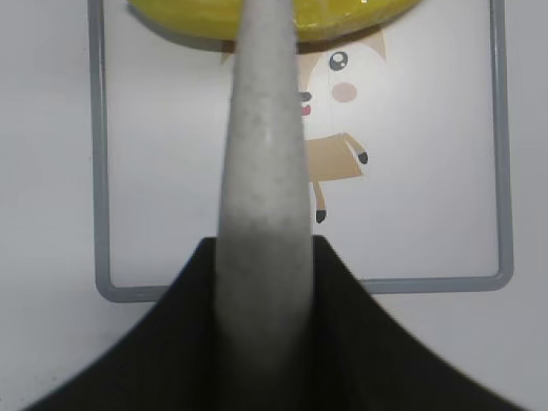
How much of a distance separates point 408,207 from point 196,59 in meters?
0.139

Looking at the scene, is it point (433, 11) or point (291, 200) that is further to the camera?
point (433, 11)

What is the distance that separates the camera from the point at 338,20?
24.6 cm

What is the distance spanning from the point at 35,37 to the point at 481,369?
11.88 inches

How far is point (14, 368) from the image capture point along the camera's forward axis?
0.288 meters

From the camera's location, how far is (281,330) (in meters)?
0.091

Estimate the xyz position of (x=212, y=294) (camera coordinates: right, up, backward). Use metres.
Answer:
(-0.011, -0.016, -0.095)

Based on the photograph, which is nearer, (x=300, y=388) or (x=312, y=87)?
(x=300, y=388)

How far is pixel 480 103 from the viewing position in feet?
0.908

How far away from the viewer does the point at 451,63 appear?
275mm

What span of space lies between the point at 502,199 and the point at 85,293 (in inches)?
9.07

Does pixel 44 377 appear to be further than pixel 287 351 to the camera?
Yes

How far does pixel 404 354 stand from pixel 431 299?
0.740 feet

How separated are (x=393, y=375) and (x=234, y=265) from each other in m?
0.036

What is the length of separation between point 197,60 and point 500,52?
0.532 feet

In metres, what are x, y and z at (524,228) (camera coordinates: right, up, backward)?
(0.136, -0.012, -0.285)

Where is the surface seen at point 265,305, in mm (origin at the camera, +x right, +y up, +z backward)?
(-2, -17, -91)

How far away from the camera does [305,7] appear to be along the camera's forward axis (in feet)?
0.800

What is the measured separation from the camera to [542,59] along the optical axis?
280 millimetres

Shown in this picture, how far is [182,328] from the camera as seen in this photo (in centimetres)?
8.2

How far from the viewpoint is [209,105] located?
0.275m
